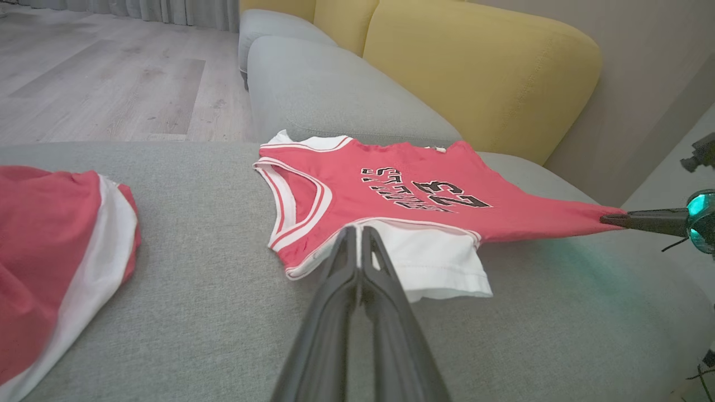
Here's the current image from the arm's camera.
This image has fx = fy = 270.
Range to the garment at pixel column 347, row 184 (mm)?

359

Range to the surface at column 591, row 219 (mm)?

349

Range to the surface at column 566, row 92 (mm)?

743

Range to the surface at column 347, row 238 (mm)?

95

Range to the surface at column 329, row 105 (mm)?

691

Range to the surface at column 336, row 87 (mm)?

785

